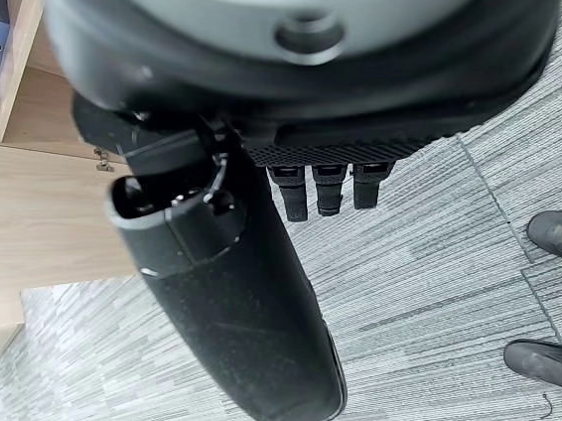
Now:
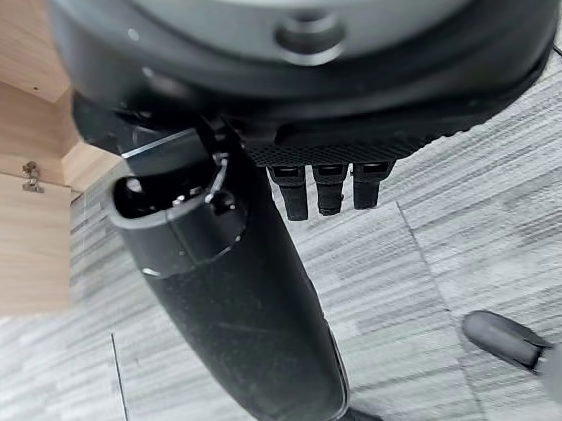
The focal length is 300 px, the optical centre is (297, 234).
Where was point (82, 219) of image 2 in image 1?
hidden
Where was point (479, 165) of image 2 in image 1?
hidden
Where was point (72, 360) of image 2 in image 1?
[158, 315]
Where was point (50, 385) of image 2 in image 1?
[143, 338]
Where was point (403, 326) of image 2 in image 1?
[457, 243]
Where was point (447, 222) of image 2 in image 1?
[500, 126]
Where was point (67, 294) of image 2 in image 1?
hidden
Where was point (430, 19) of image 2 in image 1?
on the gripper
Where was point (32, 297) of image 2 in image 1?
[118, 260]
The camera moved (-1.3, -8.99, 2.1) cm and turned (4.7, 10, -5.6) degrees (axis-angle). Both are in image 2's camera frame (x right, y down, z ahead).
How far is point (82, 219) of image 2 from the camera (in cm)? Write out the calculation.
Same point in image 1: hidden, so can't triangulate
Depth by eye: about 109.1 cm
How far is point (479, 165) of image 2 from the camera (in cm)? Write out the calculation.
Same point in image 1: hidden, so can't triangulate
Depth by eye: about 55.8 cm
